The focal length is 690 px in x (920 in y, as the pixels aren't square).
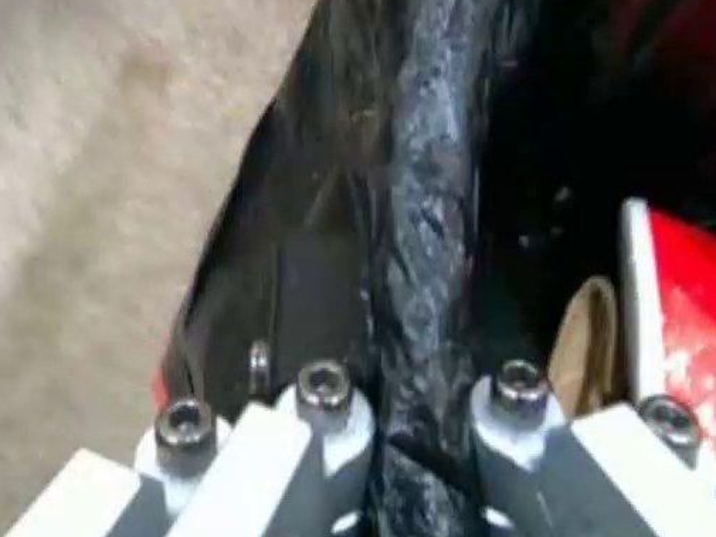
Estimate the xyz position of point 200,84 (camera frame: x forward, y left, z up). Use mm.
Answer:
(583, 136, 119)

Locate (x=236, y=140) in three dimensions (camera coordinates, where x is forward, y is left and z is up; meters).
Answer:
(0.558, 0.100, 0.078)

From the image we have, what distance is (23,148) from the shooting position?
509 millimetres

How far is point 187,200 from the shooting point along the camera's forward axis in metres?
0.520

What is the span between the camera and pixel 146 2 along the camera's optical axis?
0.623 meters

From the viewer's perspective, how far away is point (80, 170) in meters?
0.510

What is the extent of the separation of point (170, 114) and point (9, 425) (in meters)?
0.234

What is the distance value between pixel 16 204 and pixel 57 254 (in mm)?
47

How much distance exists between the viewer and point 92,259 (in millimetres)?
474

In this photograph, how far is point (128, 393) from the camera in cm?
43.3

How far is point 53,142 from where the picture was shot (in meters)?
0.518

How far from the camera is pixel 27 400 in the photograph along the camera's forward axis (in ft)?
1.360

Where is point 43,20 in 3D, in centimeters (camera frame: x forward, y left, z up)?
(58.0, 27.7, 16.3)

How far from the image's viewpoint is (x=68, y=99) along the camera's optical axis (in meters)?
0.543
